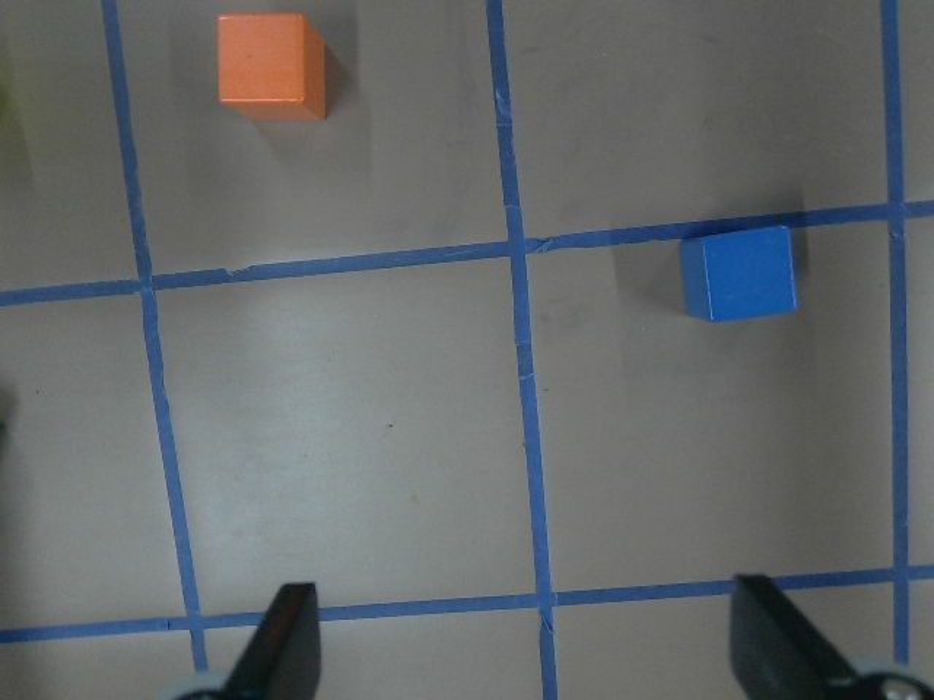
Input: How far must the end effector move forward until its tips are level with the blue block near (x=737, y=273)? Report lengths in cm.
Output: The blue block near (x=737, y=273): 23 centimetres.
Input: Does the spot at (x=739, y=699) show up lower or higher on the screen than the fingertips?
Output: In the image, the spot at (x=739, y=699) appears lower than the fingertips.
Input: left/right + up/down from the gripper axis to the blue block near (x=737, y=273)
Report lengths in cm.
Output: It's 14 centimetres to the right and 8 centimetres up in the gripper's frame.
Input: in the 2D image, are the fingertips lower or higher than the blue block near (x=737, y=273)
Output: The fingertips are lower in the 2D image.
